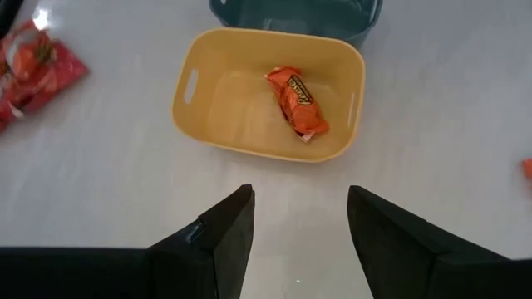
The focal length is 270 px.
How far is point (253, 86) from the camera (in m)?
0.28
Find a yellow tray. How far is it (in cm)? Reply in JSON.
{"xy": [268, 105], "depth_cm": 27.6}
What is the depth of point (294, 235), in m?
0.25
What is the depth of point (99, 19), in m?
0.34
